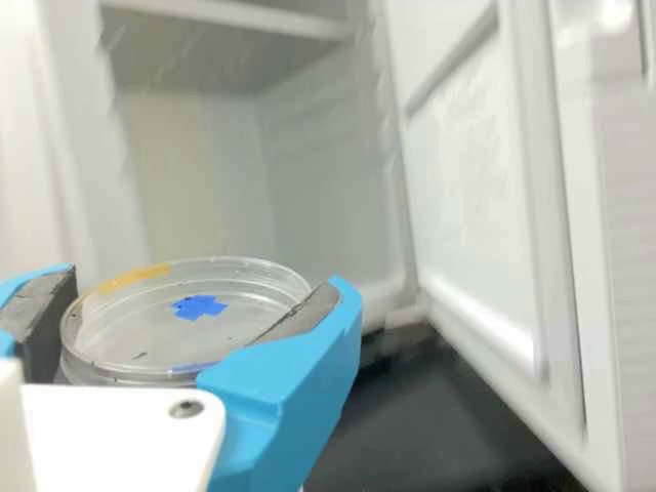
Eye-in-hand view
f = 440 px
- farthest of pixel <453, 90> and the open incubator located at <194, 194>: the open incubator located at <194, 194>
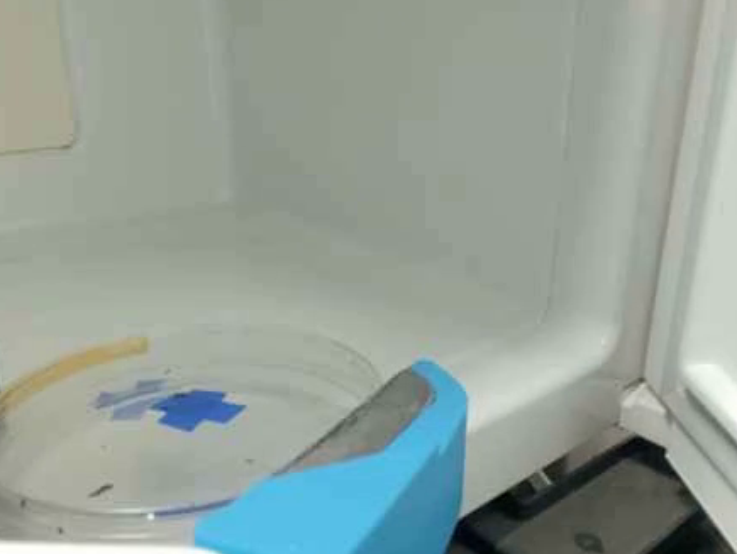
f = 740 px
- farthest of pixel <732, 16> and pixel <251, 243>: pixel <251, 243>
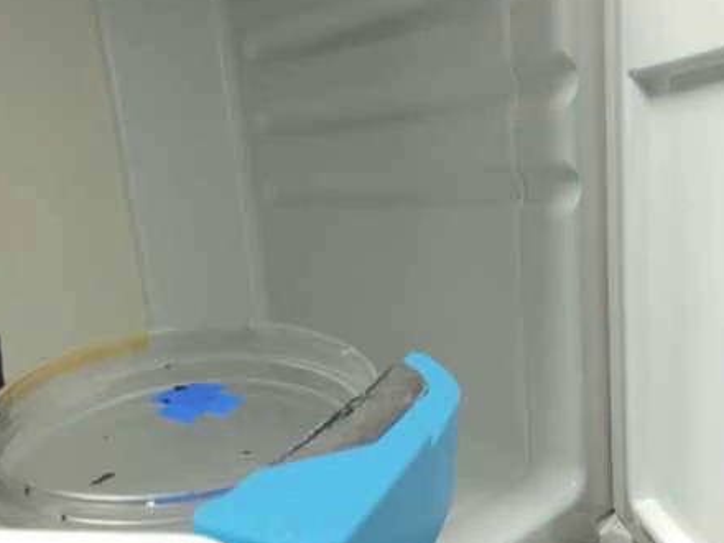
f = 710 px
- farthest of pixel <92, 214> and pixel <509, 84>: pixel <92, 214>
